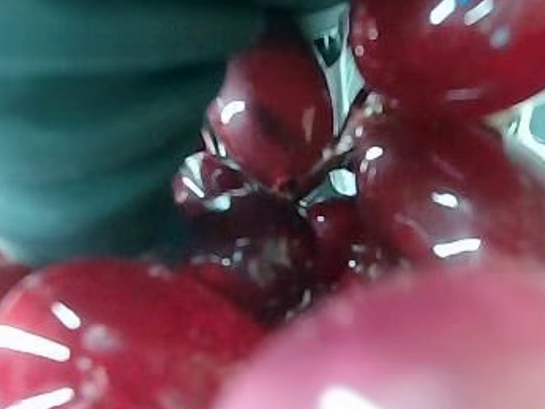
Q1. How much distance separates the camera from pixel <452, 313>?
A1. ~69 mm

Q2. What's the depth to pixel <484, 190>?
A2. ~74 mm

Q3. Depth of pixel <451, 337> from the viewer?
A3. ~67 mm

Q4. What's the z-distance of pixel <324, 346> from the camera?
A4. ~71 mm

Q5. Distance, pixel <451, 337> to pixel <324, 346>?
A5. ~18 mm

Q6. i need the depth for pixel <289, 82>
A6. ~104 mm

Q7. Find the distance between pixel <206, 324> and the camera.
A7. ~67 mm

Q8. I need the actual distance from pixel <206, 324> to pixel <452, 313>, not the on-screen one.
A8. ~35 mm

